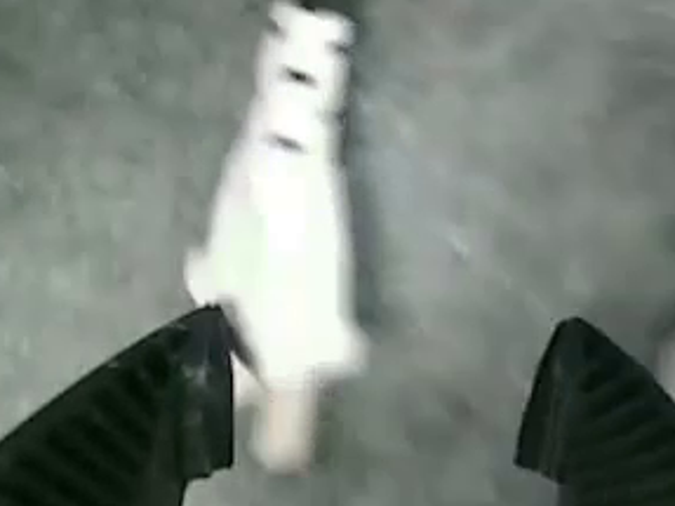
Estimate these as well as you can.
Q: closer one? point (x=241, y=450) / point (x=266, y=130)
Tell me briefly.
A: Going with point (x=266, y=130).
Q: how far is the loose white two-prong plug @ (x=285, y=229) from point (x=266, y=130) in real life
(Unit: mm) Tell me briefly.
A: Just about 12 mm.
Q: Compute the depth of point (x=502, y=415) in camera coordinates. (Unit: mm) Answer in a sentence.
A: That's 143 mm.
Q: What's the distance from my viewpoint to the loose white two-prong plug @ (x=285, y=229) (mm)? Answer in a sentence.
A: Its depth is about 124 mm.
